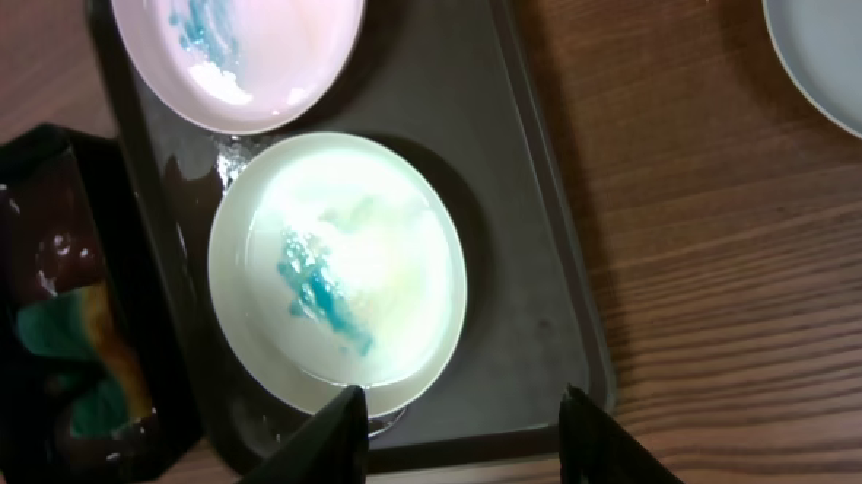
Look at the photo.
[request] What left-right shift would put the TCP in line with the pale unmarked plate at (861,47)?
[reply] right 193 mm
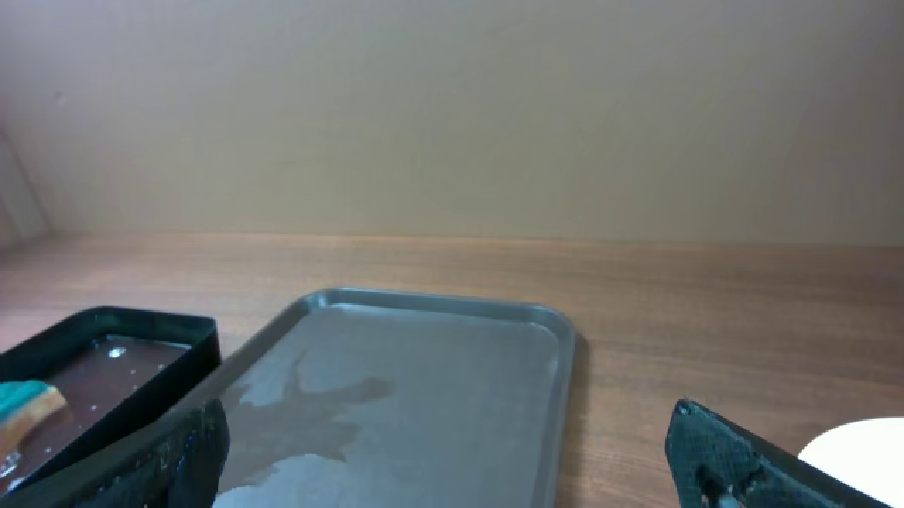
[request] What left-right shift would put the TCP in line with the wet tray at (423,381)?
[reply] left 22 mm
